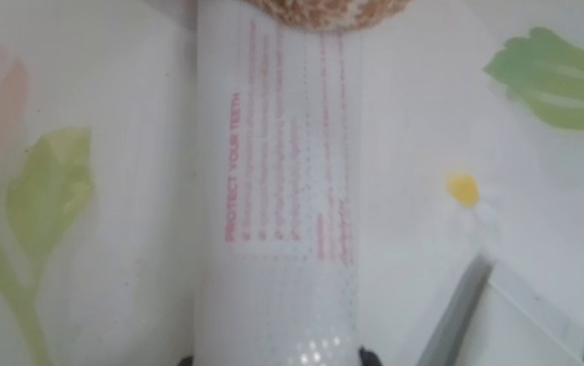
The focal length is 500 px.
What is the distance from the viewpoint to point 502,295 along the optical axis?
118mm

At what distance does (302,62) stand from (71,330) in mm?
67

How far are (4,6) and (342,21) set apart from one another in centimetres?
8.0

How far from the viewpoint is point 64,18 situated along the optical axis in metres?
0.114

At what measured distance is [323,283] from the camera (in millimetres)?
89

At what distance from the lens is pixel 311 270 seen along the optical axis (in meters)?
0.089

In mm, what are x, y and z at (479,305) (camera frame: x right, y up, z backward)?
(42, -25, -116)

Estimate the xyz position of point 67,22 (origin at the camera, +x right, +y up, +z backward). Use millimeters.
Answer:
(-53, 36, -113)

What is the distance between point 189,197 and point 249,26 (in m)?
0.037

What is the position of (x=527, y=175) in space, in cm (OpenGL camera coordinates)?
(5.9, 0.3, -12.6)

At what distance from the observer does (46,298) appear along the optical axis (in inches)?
4.02

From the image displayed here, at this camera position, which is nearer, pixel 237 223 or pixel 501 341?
pixel 237 223

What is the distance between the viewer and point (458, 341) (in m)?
0.114

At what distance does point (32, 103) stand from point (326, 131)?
0.066 metres

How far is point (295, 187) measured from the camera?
91 millimetres

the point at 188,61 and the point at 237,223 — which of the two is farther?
the point at 188,61

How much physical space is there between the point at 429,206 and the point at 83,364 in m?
0.080

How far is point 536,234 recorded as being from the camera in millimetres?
122

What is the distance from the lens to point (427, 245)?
0.118m

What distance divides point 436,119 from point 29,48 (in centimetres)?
9.9
